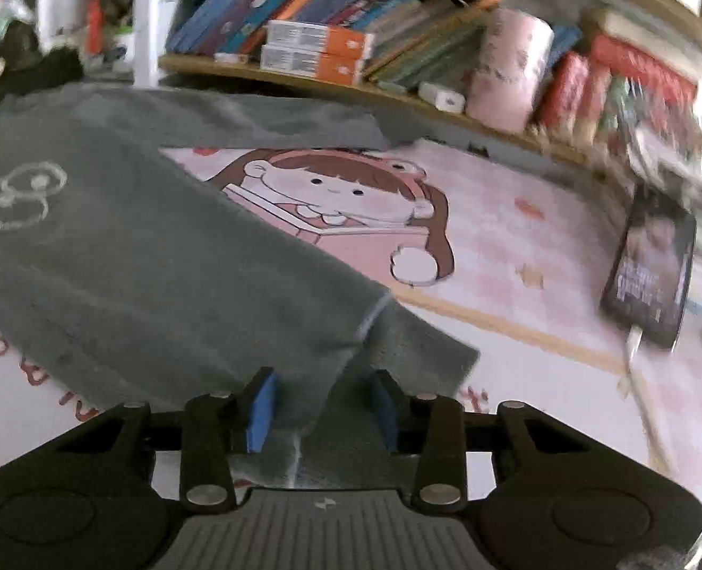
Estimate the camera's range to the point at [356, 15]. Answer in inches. 19.0 inches from the camera.
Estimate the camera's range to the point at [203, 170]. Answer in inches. 12.5 inches from the camera.
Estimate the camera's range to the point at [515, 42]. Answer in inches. 15.4 inches from the camera.
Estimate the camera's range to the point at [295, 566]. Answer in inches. 1.6 inches from the camera.
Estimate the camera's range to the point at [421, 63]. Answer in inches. 19.8 inches from the camera.
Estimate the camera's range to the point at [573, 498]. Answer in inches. 2.0 inches from the camera.
